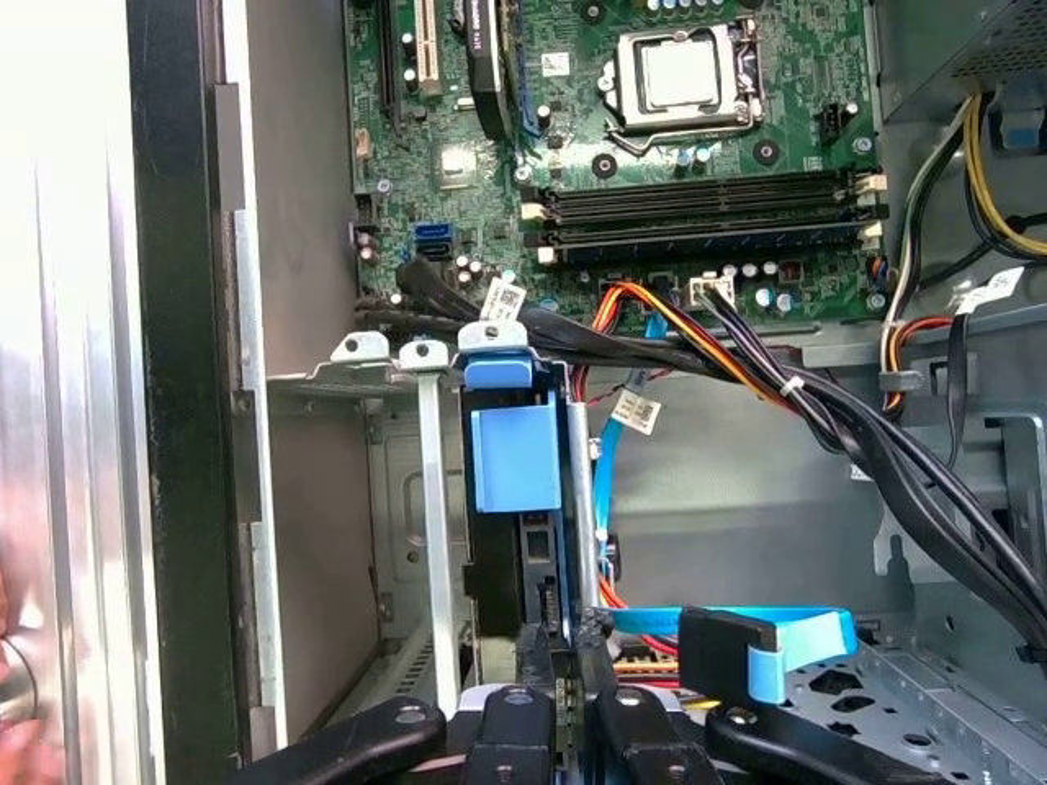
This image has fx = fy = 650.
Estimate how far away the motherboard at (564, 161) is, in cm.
30.6
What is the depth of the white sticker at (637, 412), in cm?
26.3
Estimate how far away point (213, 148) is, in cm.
15.5
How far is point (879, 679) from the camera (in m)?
0.257
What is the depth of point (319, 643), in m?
0.229
